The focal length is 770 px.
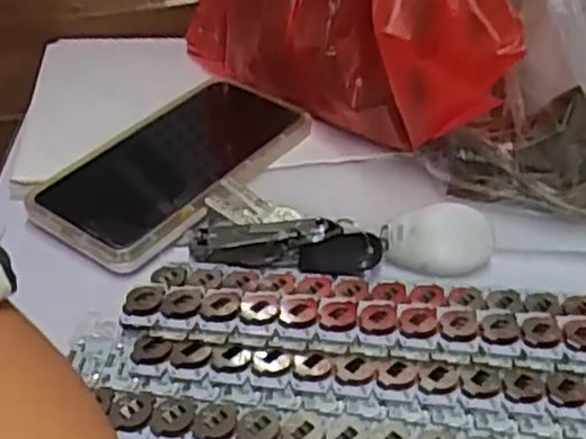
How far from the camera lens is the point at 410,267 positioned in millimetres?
393

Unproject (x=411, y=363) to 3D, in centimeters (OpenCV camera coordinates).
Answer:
(5.2, 6.2, 33.2)

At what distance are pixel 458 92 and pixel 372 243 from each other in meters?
0.087

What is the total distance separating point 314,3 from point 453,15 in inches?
4.11

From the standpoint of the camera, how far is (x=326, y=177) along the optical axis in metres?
0.459

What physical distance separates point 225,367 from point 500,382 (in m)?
0.118

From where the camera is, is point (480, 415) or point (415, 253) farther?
point (415, 253)

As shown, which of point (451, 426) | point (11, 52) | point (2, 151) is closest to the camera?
point (451, 426)

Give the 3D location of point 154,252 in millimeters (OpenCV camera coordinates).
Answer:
(-72, 17, 401)

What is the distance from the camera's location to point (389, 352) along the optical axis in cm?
33.5

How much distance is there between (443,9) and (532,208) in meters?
0.114

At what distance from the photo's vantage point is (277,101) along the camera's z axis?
487mm

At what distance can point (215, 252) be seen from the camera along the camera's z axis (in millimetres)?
397

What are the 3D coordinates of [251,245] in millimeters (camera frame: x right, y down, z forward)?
(-21, 14, 394)

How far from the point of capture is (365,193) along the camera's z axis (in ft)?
1.490

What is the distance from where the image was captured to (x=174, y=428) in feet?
1.030

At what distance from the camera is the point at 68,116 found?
66.7cm

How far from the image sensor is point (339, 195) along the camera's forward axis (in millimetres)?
457

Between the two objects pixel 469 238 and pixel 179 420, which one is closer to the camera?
pixel 179 420

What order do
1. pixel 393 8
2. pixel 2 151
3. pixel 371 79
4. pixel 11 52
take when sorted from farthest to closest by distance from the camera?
pixel 2 151
pixel 11 52
pixel 371 79
pixel 393 8

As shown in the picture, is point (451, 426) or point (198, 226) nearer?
point (451, 426)

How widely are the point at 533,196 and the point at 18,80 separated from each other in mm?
437

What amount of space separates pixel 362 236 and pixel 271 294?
0.064 m
